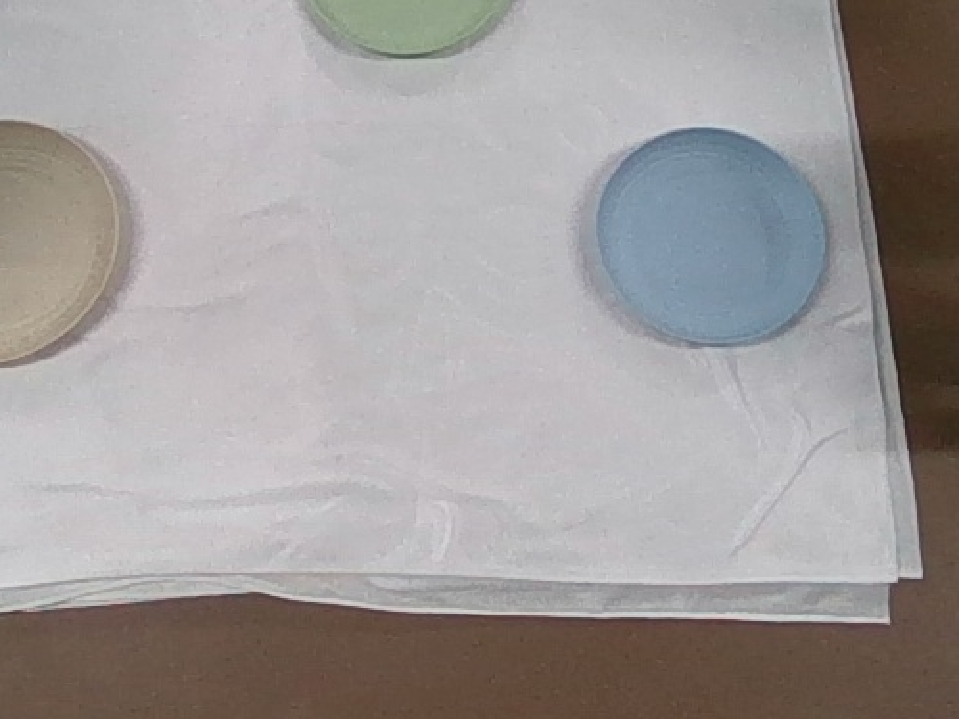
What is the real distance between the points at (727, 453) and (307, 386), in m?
0.354
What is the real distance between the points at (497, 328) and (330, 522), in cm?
21.5
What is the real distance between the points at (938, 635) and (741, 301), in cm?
30.2
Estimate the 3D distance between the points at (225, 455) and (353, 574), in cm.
14.4
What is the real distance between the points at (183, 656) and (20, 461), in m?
0.211
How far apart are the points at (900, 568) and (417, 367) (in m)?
0.420
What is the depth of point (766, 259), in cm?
110.2
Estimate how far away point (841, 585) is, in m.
1.005
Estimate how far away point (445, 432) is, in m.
1.062
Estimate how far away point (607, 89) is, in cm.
116.7
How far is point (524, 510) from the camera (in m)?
1.025
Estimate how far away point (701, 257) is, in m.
1.102
